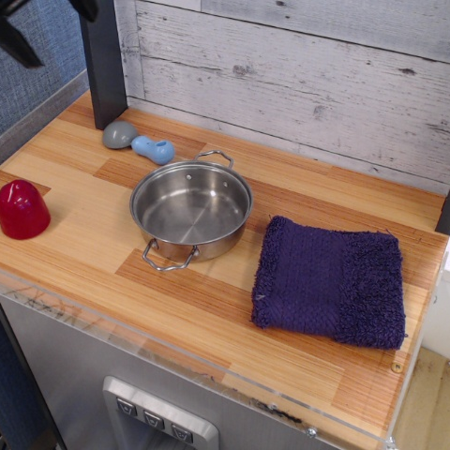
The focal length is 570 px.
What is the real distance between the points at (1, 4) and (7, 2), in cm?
0.4
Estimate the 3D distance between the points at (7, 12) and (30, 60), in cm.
3.4
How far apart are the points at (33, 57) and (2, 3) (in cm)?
4.0
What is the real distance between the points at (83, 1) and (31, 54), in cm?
5.3
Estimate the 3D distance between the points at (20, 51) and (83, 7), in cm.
6.1
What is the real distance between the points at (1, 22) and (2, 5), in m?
0.012
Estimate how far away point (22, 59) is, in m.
0.382
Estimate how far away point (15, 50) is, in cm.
37.4
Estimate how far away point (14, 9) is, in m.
0.366
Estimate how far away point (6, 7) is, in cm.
36.1
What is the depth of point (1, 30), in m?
0.359
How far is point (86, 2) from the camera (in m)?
0.389
